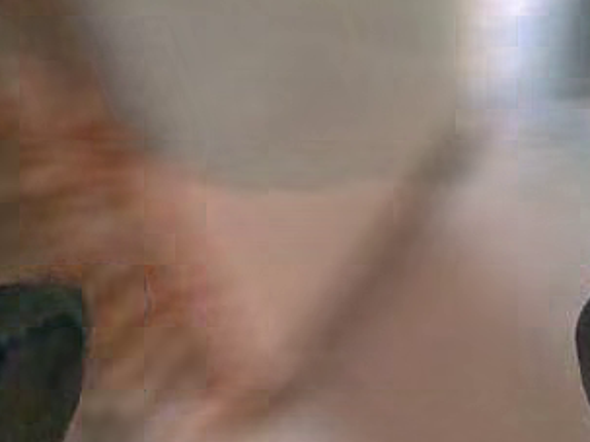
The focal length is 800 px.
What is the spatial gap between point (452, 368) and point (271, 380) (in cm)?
20.8

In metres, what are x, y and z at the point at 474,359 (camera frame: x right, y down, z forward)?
(0.205, 0.158, 0.907)

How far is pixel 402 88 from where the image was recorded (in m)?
0.899

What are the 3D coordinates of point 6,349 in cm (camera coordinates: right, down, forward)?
(-2.8, 1.3, 7.7)

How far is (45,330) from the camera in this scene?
8.6 centimetres

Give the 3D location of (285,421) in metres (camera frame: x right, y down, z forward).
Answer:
(-0.010, 0.227, 0.893)

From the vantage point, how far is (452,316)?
939 mm

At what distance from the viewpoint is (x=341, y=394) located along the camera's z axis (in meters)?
0.903

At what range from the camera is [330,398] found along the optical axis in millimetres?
901

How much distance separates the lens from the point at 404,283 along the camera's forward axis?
0.971 meters

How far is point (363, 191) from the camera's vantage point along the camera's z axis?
0.932 metres

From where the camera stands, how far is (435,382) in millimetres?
898

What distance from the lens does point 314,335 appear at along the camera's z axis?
94.7 cm
